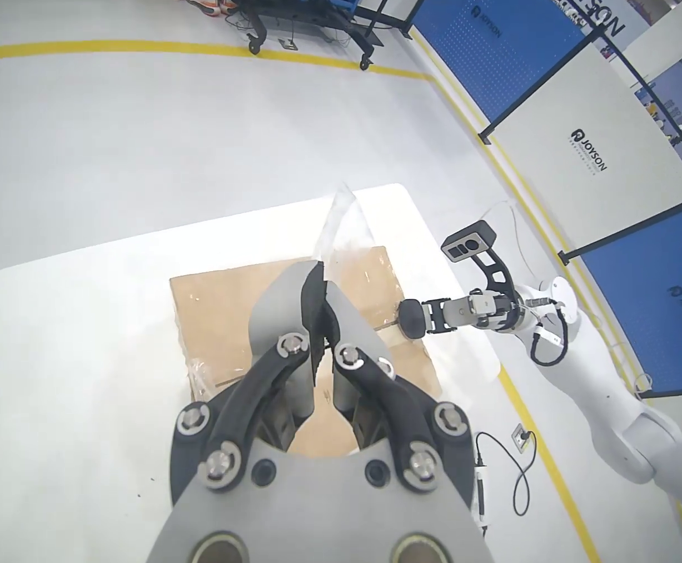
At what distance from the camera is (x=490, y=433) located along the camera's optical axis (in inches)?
54.78

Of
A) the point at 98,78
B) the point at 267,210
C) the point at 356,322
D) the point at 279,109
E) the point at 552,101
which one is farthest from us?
the point at 552,101

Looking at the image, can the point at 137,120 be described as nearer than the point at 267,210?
No

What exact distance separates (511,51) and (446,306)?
295.1 cm

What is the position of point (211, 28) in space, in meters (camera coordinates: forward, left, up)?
(1.528, 0.800, 1.577)

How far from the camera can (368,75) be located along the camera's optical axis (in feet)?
7.042

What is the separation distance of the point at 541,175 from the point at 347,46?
202.6 cm

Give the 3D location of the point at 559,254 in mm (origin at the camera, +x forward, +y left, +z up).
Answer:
(2521, -2046, 250)

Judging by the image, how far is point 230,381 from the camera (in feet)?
0.844

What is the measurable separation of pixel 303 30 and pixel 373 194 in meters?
2.139

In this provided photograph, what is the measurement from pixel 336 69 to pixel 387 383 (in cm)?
249.2

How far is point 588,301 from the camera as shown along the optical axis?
2.472 m

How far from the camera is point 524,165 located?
2.471 meters

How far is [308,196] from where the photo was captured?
55.58 inches

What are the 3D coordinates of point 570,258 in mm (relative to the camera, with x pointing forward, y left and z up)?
(2480, -2116, 211)

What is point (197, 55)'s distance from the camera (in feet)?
4.595

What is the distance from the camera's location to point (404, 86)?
235.8 cm

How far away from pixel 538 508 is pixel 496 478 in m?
0.372

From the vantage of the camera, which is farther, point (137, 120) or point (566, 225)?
point (566, 225)

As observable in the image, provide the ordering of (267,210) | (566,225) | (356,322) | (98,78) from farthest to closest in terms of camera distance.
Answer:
(566,225) → (98,78) → (267,210) → (356,322)

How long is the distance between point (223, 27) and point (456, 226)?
2033 mm

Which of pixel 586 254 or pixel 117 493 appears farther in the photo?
pixel 586 254

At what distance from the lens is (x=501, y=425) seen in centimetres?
144.9
